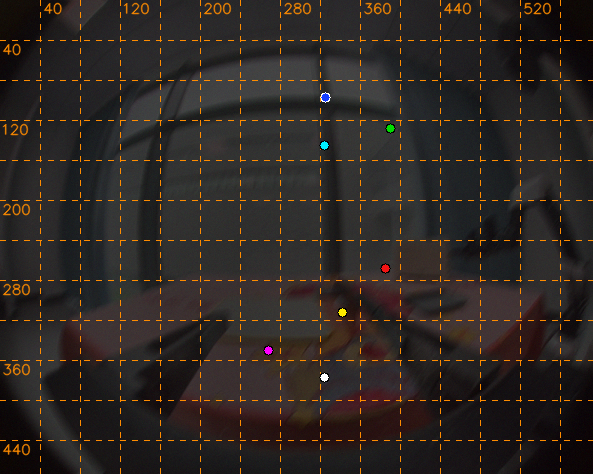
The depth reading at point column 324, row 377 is fifteen centimetres.
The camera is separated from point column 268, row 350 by twenty-one centimetres.
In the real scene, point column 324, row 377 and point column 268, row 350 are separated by nine centimetres, point to point.
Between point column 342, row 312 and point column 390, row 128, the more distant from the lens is point column 390, row 128.
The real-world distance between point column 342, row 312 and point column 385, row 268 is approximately ninety centimetres.
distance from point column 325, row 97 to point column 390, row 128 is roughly sixty centimetres
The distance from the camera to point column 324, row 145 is one hundred five centimetres.
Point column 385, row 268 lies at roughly one hundred five centimetres from the camera.
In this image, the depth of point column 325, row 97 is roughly ninety-nine centimetres.
